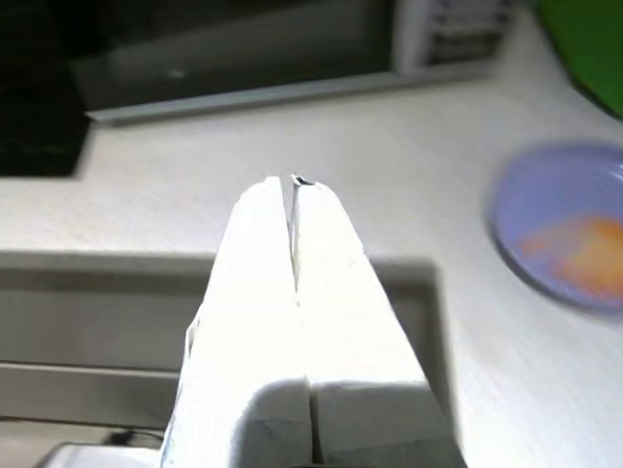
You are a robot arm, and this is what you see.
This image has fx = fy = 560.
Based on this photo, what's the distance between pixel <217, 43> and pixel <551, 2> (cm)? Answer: 46.7
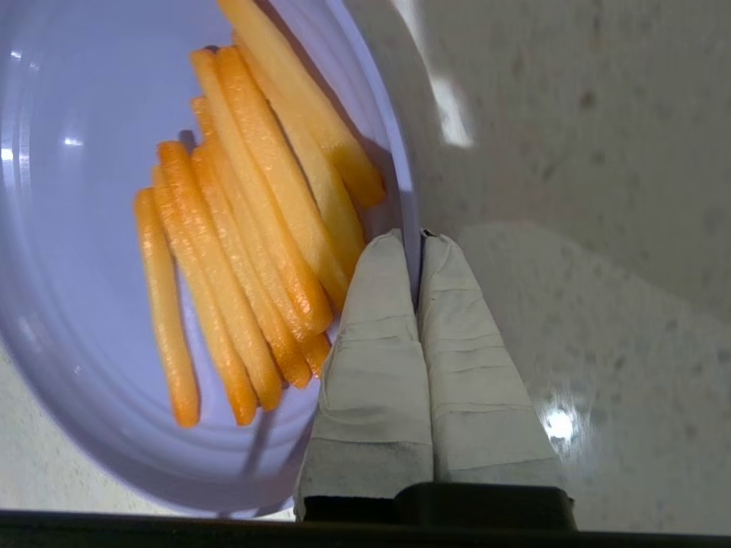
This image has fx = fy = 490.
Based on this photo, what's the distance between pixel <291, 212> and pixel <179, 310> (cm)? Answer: 7.2
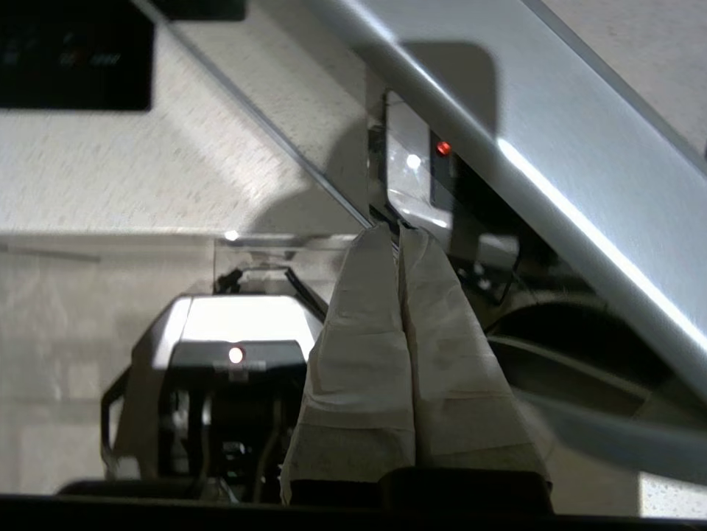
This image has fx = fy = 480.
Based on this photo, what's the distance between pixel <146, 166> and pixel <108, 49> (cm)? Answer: 10.0
